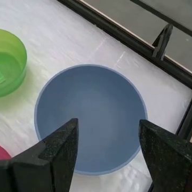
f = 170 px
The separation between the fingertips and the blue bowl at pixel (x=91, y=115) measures 17.6 cm.
